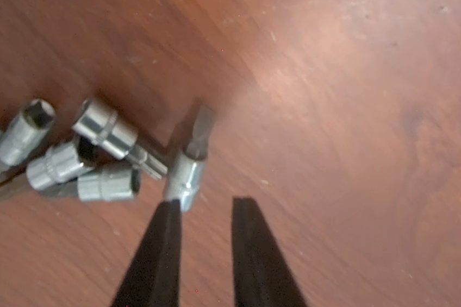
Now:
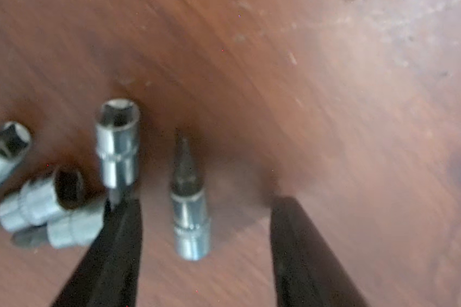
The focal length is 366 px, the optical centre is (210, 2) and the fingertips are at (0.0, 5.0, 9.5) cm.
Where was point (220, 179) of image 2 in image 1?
[215, 140]
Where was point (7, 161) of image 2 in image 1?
[37, 130]
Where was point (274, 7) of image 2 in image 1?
out of view
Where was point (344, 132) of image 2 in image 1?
[317, 95]
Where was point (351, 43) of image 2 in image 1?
[319, 21]
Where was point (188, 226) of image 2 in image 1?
[191, 186]
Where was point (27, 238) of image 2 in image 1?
[55, 191]
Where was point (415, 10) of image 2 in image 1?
out of view
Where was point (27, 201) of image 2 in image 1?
[52, 163]
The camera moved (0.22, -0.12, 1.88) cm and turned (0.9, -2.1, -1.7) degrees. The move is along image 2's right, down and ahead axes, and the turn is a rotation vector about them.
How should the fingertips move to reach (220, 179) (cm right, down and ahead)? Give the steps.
In image 1: (215, 140)
Lens distortion: small
Corrected for the turn = (215, 140) rotated by (-0.9, 2.1, 1.7) degrees = (224, 147)
Shift in y = 147 - 179 = -32 px
Pixels from centre = 147 - 2 = 145 px
Depth = (focal length · move down - pixels from centre · move ahead) / shift = (366 · (-0.12) - 145 · 1.88) / (-32) = (-43.92 - 272.6) / (-32) = -316.52 / (-32) = 9.9 cm
Right of the camera ≈ 0.3 cm
Down from the camera ≈ 4.5 cm
Offset = (right, down, depth) - fingertips = (0.3, 4.5, 9.9) - (0.0, 5.0, 9.5) = (0.3, -0.5, 0.4) cm
Between the fingers? maybe
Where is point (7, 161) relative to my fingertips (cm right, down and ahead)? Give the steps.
In image 1: (37, 130)
Lens distortion: small
Corrected for the turn = (37, 130) rotated by (-0.9, 2.1, 1.7) degrees = (49, 129)
Shift in x = 49 - 7 = 42 px
Pixels from centre = 49 - 210 = -161 px
Depth = (focal length · move right - pixels from centre · move ahead) / shift = (366 · 0.22 - (-161) · 1.88) / 42 = (80.52 - (-302.68)) / 42 = 383.2 / 42 = 9.1 cm
Right of the camera ≈ -5.1 cm
Down from the camera ≈ 3.7 cm
Offset = (right, down, depth) - fingertips = (-5.1, 3.7, 9.1) - (0.0, 5.0, 9.5) = (-5.1, -1.3, -0.4) cm
Between the fingers? no
